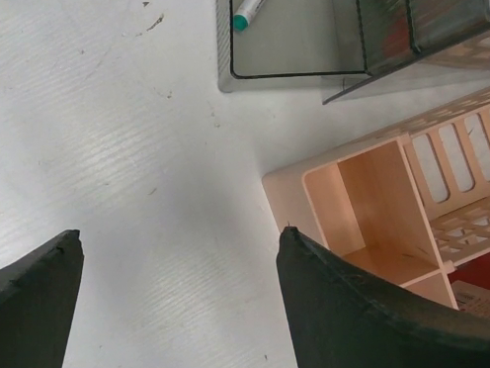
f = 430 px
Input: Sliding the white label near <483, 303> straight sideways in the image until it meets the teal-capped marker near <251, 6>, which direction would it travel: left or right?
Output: left
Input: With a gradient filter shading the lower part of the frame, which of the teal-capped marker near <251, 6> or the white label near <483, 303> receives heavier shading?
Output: the white label
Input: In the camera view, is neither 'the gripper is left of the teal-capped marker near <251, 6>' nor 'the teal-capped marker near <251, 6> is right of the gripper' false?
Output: yes
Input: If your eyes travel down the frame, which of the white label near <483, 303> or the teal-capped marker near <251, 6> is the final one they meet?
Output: the white label
